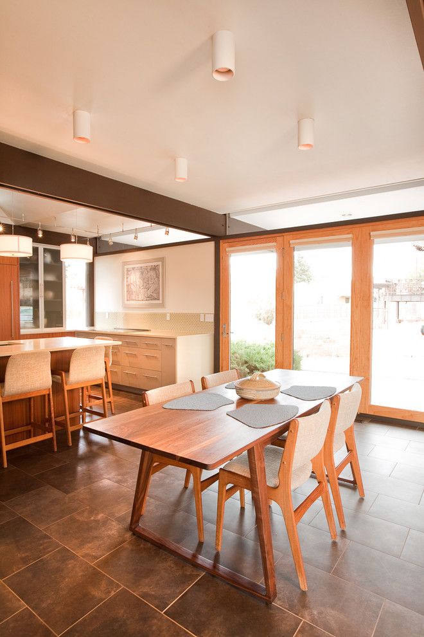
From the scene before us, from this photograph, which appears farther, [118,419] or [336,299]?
[336,299]

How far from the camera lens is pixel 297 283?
504 cm

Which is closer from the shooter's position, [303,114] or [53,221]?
[303,114]

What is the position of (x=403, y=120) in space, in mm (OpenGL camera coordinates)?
(1357, 1398, -2695)

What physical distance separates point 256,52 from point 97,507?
292 centimetres

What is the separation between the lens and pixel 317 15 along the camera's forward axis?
1739mm

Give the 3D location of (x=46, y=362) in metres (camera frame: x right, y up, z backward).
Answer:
(-1.57, -0.42, -3.62)

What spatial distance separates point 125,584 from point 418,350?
3787 millimetres

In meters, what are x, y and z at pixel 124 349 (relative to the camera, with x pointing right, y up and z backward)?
(-1.38, -0.48, -6.03)

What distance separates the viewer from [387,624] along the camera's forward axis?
1.64 m

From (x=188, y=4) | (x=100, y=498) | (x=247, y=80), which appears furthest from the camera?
(x=100, y=498)

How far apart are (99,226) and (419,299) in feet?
16.6

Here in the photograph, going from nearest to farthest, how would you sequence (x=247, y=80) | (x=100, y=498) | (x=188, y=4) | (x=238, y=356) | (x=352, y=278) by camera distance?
(x=188, y=4) < (x=247, y=80) < (x=100, y=498) < (x=352, y=278) < (x=238, y=356)

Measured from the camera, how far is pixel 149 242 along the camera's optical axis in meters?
7.39

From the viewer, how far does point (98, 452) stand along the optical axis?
3594mm

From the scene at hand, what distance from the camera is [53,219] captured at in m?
6.05

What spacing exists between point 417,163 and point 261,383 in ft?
8.72

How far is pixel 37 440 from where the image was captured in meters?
3.59

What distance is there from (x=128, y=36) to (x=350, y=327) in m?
3.82

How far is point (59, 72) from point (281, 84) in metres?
1.29

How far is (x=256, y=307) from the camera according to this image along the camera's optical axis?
5391 millimetres

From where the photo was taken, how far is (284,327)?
201 inches

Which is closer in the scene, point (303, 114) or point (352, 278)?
point (303, 114)
